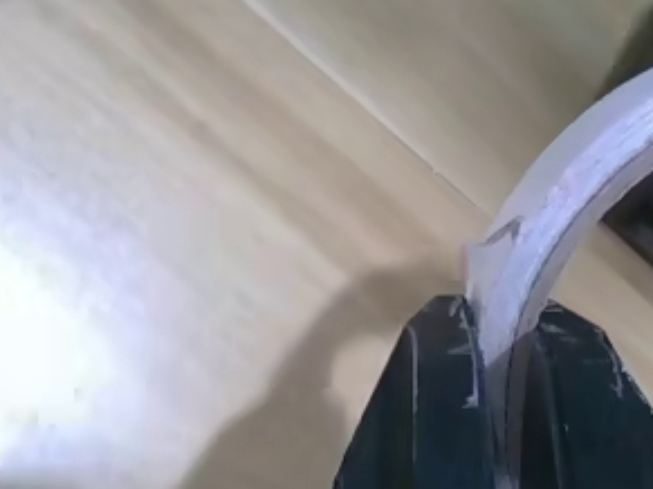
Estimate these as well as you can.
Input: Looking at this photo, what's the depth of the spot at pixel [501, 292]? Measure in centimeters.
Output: 10.6
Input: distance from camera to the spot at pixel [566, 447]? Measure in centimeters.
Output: 8.5
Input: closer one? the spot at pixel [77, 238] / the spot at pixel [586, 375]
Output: spot at pixel [586, 375]
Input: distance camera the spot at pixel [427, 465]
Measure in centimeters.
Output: 8.5
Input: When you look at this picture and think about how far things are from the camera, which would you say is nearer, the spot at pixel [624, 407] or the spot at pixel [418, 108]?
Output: spot at pixel [624, 407]
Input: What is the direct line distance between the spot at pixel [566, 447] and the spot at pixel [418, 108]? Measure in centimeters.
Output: 14.1
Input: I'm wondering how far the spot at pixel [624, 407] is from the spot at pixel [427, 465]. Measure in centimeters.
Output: 2.3
